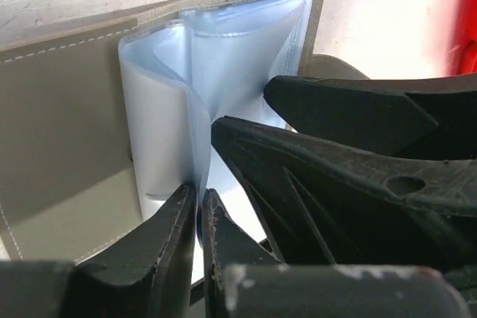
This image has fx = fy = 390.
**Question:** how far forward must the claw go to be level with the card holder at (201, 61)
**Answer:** ~1.6 inches

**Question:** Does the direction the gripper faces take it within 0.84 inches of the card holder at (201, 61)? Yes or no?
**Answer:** No

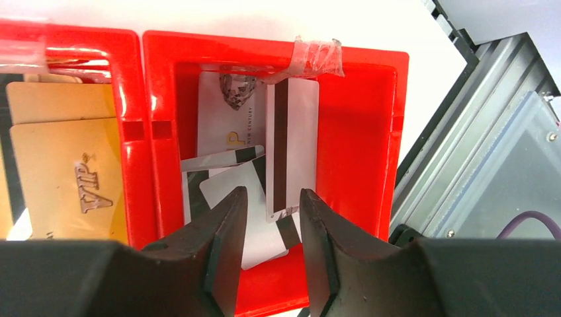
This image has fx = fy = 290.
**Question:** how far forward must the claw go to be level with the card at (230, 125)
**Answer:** ~2.0 inches

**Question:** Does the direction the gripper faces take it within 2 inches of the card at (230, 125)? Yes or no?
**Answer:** Yes

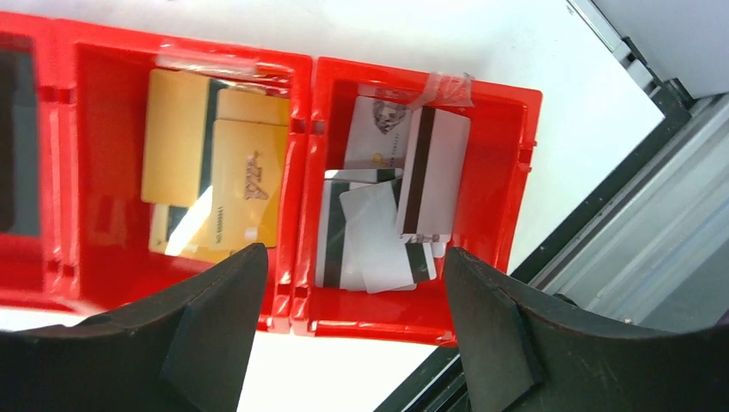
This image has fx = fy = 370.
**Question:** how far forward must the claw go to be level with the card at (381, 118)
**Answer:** ~5.0 inches

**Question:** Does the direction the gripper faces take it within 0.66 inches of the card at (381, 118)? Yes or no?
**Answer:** No

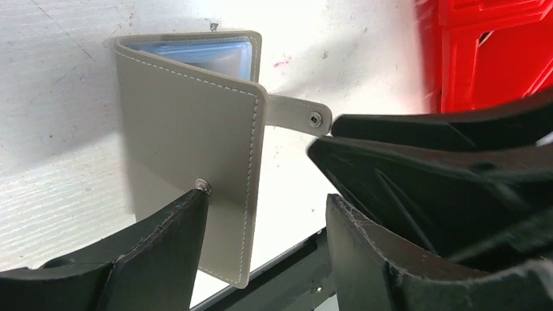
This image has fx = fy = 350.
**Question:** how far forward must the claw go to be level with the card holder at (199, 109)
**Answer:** ~0.8 inches

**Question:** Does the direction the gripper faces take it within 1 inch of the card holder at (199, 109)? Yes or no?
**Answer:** No

